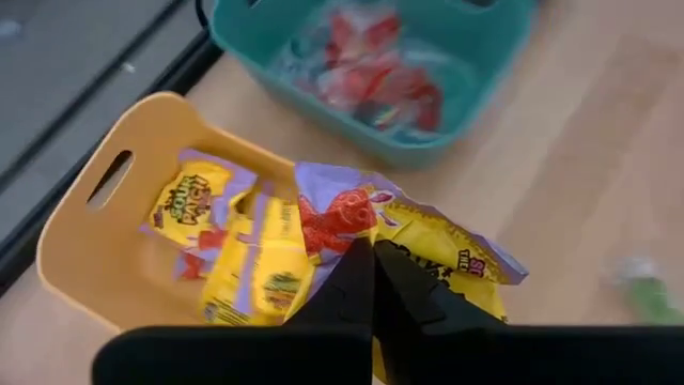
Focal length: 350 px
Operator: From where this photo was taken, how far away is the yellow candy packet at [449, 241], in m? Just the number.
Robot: 0.111
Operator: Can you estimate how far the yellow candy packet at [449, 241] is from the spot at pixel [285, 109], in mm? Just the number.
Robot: 239
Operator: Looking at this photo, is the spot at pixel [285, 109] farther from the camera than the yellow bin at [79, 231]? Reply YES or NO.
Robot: YES.
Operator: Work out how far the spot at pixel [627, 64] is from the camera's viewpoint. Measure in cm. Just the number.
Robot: 29.0
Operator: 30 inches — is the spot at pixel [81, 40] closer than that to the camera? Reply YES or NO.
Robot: NO.
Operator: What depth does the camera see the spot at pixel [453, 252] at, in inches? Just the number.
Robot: 4.3
